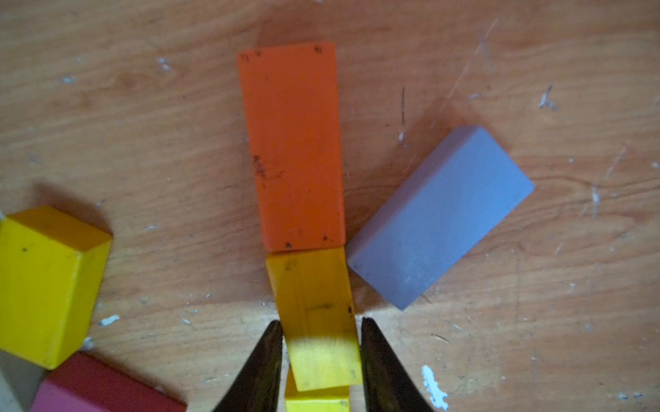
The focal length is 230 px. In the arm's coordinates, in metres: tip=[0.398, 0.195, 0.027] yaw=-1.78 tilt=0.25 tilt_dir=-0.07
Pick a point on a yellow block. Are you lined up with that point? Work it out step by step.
Yellow block: pixel (308, 276)
Going straight down, the gripper lands at: (324, 332)
Gap right in the image ≈ -0.006 m
Gap up in the image ≈ 0.026 m
Image right, in the arm's axes = (cos(yaw), sin(yaw)) = (cos(-1.78), sin(-1.78)) = (-0.208, -0.978)
Image up, in the arm's axes = (-sin(yaw), cos(yaw)) = (0.978, -0.208)
Move = gap right · image right + gap up · image up = -0.006 · (-0.208, -0.978) + 0.026 · (0.978, -0.208) = (0.027, 0.000) m
Goal = tip + move = (0.398, 0.195) + (0.027, 0.000) = (0.425, 0.195) m
Distance to move = √(0.027² + 0.000²) = 0.027 m
Lined up (within 0.02 m)? 0.027 ≥ 0.02, so no
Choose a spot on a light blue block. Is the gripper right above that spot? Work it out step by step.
Light blue block: pixel (468, 185)
Going straight down, the gripper lands at: (324, 332)
Gap right in the image ≈ 0.047 m
Gap up in the image ≈ 0.059 m
Image right, in the arm's axes = (cos(yaw), sin(yaw)) = (cos(-1.78), sin(-1.78)) = (-0.208, -0.978)
Image up, in the arm's axes = (-sin(yaw), cos(yaw)) = (0.978, -0.208)
Move = gap right · image right + gap up · image up = 0.047 · (-0.208, -0.978) + 0.059 · (0.978, -0.208) = (0.048, -0.058) m
Goal = tip + move = (0.398, 0.195) + (0.048, -0.058) = (0.446, 0.137) m
Distance to move = √(0.048² + (-0.058)²) = 0.075 m
Lined up (within 0.02 m)? 0.075 ≥ 0.02, so no
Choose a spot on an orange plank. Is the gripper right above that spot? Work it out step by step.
Orange plank: pixel (287, 75)
Going straight down, the gripper lands at: (324, 332)
Gap right in the image ≈ -0.011 m
Gap up in the image ≈ 0.090 m
Image right, in the arm's axes = (cos(yaw), sin(yaw)) = (cos(-1.78), sin(-1.78)) = (-0.208, -0.978)
Image up, in the arm's axes = (-sin(yaw), cos(yaw)) = (0.978, -0.208)
Move = gap right · image right + gap up · image up = -0.011 · (-0.208, -0.978) + 0.090 · (0.978, -0.208) = (0.090, -0.008) m
Goal = tip + move = (0.398, 0.195) + (0.090, -0.008) = (0.488, 0.187) m
Distance to move = √(0.090² + (-0.008)²) = 0.090 m
Lined up (within 0.02 m)? 0.090 ≥ 0.02, so no
